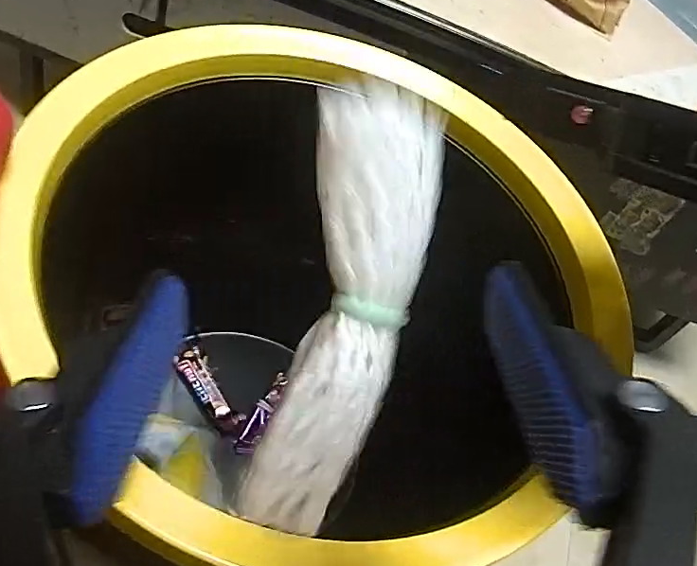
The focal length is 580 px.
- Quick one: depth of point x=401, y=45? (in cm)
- It's roughly 56.8 centimetres from the lens.
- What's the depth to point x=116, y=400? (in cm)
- 8.8 centimetres, roughly.
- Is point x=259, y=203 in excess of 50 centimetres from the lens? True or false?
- false
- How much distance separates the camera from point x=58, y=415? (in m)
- Somewhere near 0.079 metres.
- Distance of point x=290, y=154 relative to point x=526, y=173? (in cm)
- 13.6 centimetres
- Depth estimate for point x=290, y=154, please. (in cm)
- It's roughly 33.3 centimetres from the lens.
